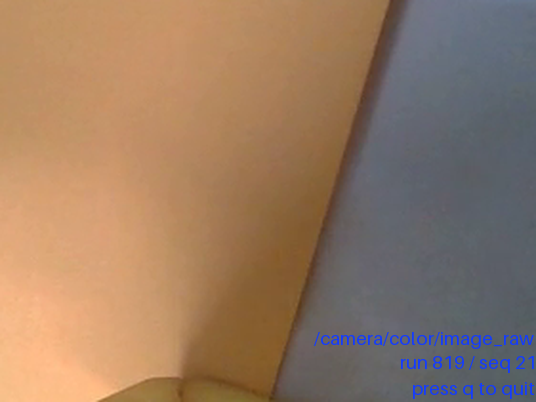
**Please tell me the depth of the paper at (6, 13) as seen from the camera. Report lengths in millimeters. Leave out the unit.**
86

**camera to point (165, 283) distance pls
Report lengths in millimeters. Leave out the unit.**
91

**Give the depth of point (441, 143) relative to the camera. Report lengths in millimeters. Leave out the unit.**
70

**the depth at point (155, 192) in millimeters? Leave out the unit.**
87

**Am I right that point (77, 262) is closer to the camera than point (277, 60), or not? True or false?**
False

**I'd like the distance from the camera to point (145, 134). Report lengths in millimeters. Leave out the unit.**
84

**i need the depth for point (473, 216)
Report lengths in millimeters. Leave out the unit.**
71

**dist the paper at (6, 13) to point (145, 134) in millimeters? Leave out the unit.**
23

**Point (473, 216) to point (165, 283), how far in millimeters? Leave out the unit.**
38

